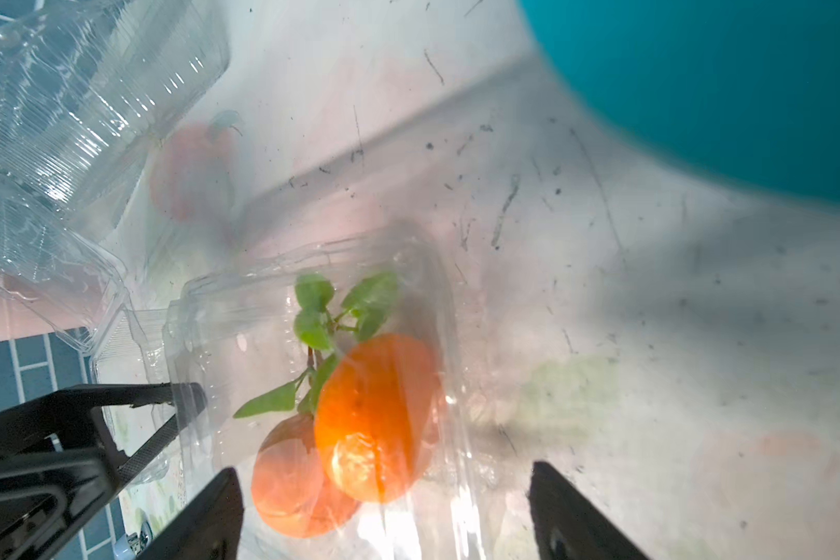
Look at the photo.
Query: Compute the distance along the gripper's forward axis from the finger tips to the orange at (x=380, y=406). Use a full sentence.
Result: To be level with the orange at (x=380, y=406), the gripper must still advance 3.8 cm.
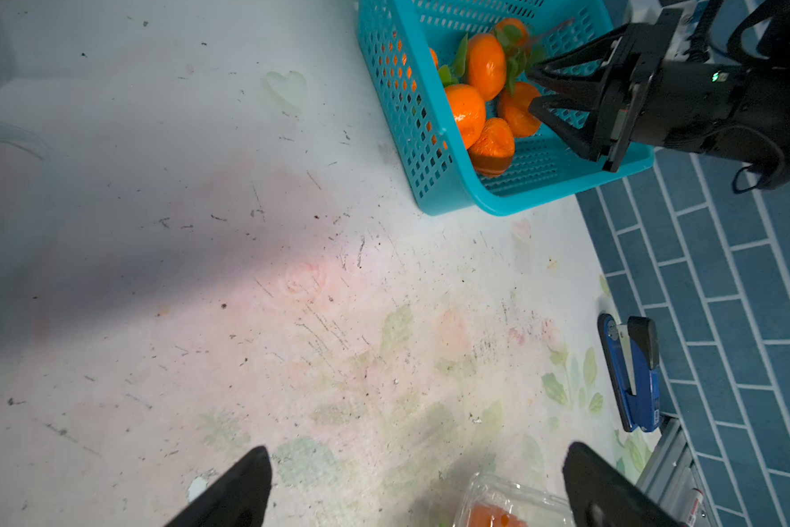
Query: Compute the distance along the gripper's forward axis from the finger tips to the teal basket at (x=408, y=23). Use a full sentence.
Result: To be level with the teal basket at (x=408, y=23), the gripper must still advance 19.4 cm.
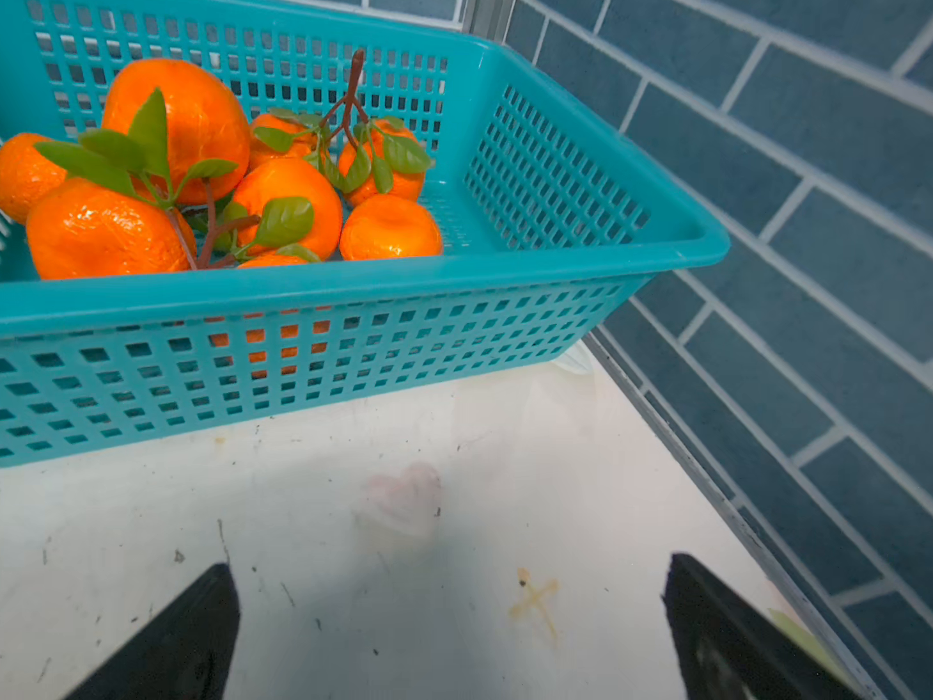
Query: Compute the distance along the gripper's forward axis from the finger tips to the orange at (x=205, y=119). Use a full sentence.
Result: To be level with the orange at (x=205, y=119), the gripper must still advance 17.2 cm.
